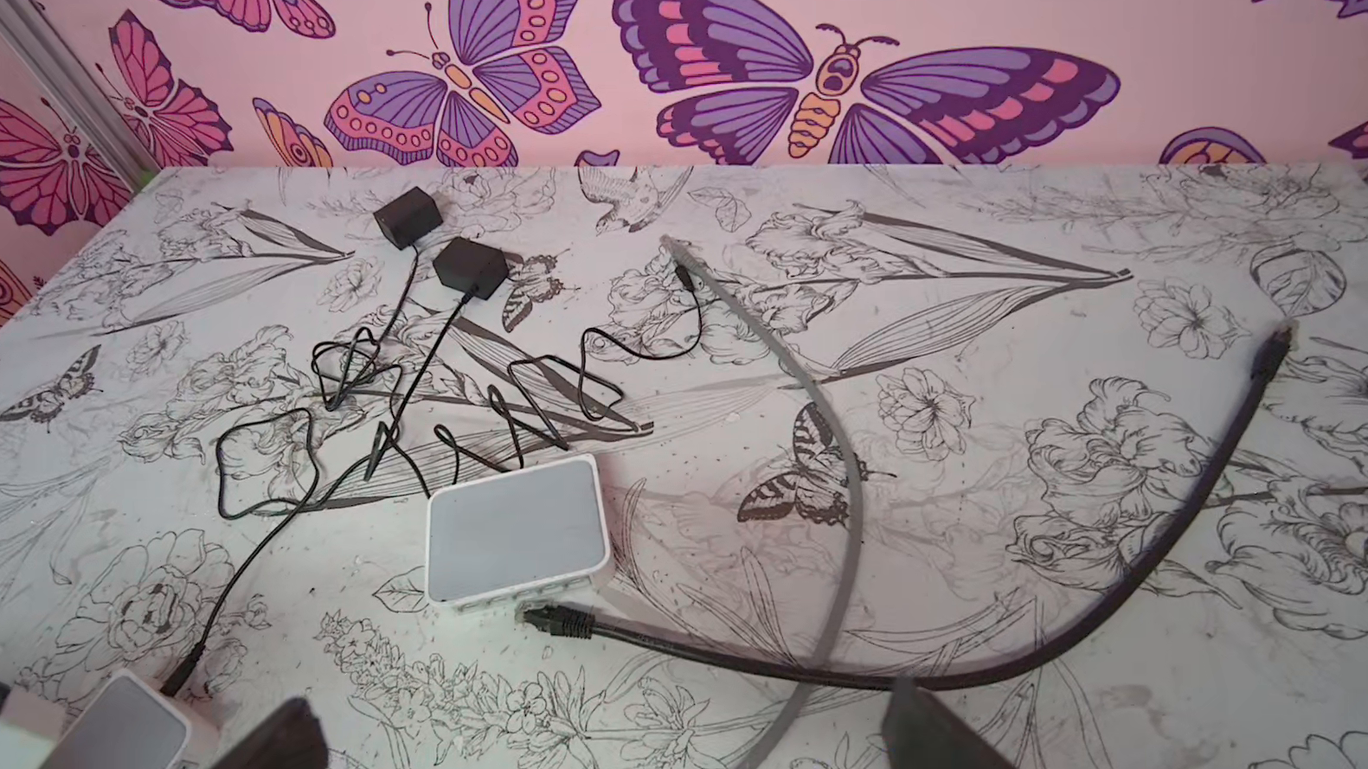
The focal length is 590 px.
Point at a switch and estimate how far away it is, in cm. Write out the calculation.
Pixel: (511, 533)
Edge pixels: (425, 563), (605, 518)
Apparent span = √((605 − 425)² + (563 − 518)²) = 186 px
Actual span ≈ 10.3 cm
Distance = focal length × actual span ÷ apparent span = 590 × 10.3 ÷ 186 = 32.7 cm
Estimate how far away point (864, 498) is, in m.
0.33
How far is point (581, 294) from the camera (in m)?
0.46
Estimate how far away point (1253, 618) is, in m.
0.27
